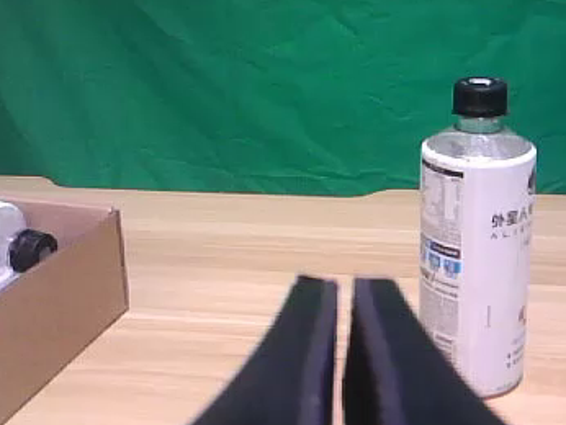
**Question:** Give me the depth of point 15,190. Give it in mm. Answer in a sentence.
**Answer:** The z-distance from the camera to point 15,190 is 858 mm.

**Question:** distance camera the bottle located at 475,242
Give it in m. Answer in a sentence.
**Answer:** The depth of the bottle located at 475,242 is 0.444 m.

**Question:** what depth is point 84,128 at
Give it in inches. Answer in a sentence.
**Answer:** Measured from the camera, point 84,128 is 46.6 in away.

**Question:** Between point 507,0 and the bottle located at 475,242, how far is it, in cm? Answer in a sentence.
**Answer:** Point 507,0 lies at a distance from the bottle located at 475,242 of about 63.3 cm.

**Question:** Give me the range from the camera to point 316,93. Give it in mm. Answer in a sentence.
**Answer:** The depth of point 316,93 is 1097 mm.

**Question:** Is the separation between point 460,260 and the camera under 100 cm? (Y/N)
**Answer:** Y

